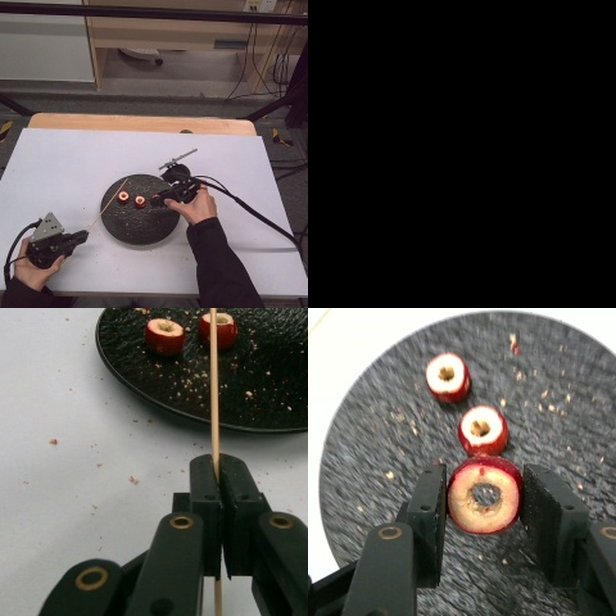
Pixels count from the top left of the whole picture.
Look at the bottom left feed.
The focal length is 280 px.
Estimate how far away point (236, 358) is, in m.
0.222
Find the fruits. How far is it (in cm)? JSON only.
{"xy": [165, 335], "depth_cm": 19.3}
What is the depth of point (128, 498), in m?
0.146
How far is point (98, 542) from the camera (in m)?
0.131
